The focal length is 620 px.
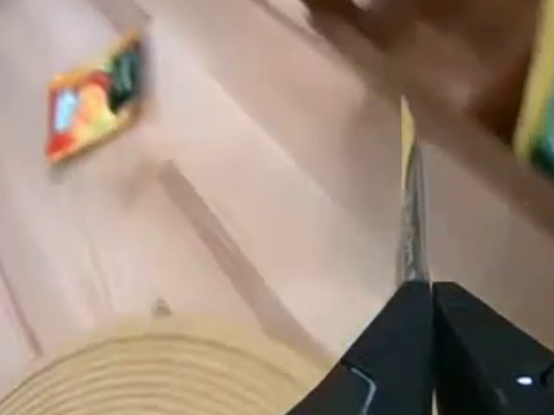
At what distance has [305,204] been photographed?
0.896ft

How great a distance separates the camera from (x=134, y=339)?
0.308 meters

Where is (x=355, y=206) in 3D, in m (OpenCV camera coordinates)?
(0.033, 0.000, 0.257)

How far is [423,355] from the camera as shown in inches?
2.92

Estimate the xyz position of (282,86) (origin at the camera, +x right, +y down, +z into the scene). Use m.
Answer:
(0.004, -0.059, 0.308)

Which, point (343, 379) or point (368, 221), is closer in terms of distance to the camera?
point (343, 379)

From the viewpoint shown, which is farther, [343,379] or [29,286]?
[29,286]

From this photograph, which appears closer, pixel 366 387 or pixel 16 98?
pixel 366 387

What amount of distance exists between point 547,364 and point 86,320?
0.298 metres

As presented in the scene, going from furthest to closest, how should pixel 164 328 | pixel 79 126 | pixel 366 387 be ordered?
pixel 79 126 > pixel 164 328 > pixel 366 387

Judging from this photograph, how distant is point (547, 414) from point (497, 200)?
0.566 ft

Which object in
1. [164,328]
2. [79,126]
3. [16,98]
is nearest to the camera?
[164,328]

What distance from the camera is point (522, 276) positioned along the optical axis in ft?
0.674

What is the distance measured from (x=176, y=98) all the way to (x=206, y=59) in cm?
2.7

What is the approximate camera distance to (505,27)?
235 millimetres

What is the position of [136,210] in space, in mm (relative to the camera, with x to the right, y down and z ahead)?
(-72, 2, 343)

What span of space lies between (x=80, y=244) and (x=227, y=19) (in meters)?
0.148

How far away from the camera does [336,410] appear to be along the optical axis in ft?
0.205

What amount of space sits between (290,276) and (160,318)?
7.4cm

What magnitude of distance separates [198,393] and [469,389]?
8.33 inches

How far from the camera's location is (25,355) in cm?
35.5

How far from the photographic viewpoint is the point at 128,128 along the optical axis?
0.374 metres

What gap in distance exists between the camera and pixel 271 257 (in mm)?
275
